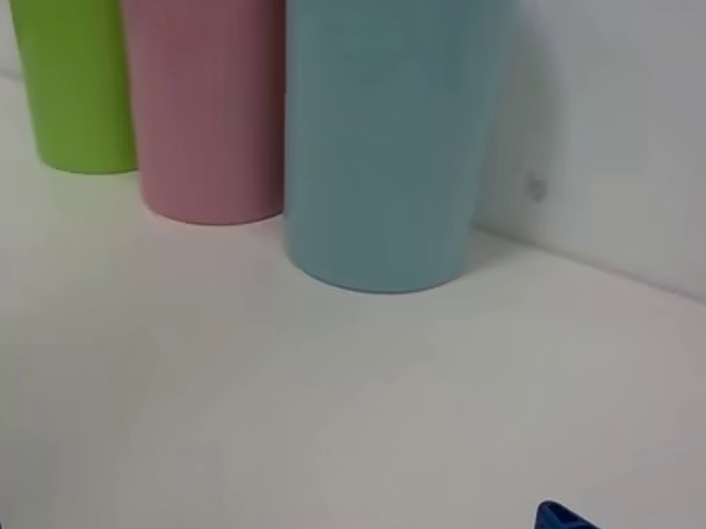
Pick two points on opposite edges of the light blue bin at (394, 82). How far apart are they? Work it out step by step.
Actual span ≈ 14.0 cm
Opposite edges: (288, 112), (490, 121)
Span in the image = √((490 − 288)² + (121 − 112)²) = 202 px
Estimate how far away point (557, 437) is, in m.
0.40
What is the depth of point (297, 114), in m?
0.49
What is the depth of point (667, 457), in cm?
39.2
